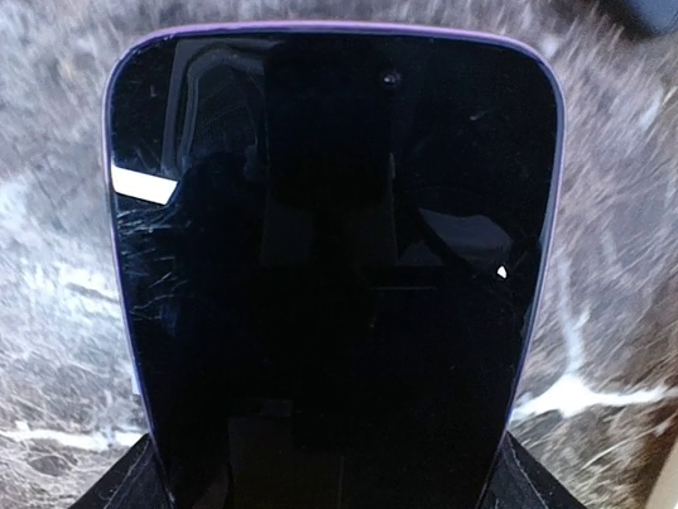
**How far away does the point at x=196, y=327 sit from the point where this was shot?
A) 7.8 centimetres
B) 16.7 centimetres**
A) 7.8 centimetres

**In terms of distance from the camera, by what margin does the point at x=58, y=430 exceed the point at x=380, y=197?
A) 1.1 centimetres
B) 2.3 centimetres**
B) 2.3 centimetres

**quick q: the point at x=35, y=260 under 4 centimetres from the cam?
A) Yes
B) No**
B) No

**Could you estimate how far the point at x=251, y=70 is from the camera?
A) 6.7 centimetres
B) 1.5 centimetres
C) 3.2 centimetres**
A) 6.7 centimetres

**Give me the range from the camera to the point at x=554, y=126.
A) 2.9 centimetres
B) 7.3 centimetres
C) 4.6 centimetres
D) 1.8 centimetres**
B) 7.3 centimetres

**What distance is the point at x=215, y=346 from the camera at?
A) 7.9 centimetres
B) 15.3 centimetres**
A) 7.9 centimetres

